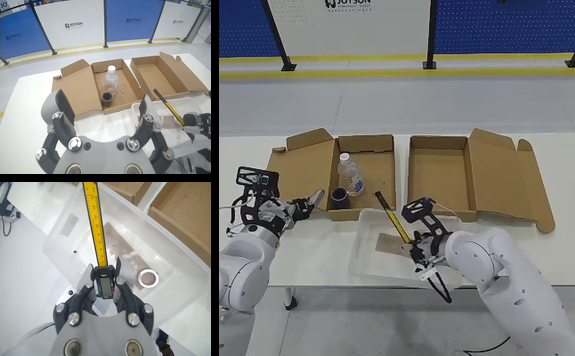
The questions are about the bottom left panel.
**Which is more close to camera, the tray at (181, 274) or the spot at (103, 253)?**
spot at (103, 253)

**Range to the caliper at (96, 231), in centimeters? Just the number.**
9.6

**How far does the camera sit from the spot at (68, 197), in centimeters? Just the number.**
27.0

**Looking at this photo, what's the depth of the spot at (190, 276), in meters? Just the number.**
0.184

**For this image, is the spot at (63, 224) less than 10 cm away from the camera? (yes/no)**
No.

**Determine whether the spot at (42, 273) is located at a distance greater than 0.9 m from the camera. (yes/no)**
Yes.

